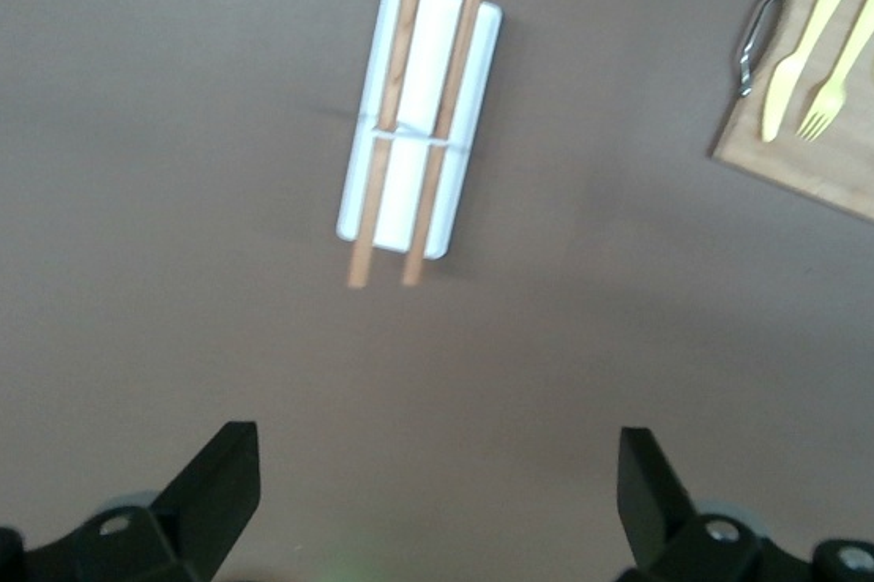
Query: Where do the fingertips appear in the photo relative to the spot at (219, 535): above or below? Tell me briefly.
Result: In the photo, the fingertips are above the spot at (219, 535).
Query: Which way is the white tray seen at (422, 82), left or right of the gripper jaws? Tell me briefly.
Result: Left for the white tray seen at (422, 82).
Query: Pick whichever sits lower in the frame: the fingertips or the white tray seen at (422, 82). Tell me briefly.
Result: In the frame, the fingertips appear lower than the white tray seen at (422, 82).
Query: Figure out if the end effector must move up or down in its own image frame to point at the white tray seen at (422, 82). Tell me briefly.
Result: That's a move up.
